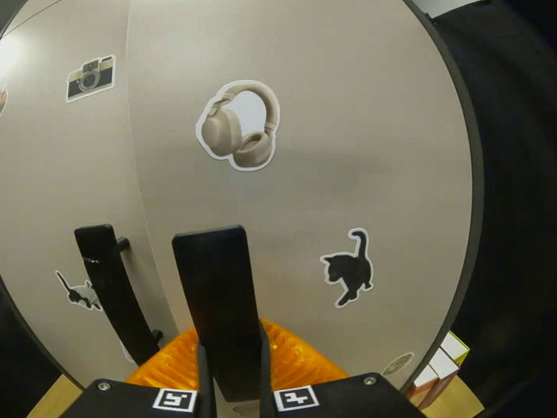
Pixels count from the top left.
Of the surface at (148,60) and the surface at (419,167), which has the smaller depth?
the surface at (148,60)
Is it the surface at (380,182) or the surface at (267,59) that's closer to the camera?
the surface at (267,59)
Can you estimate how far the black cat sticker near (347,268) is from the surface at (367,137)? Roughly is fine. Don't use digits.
ninety-four millimetres
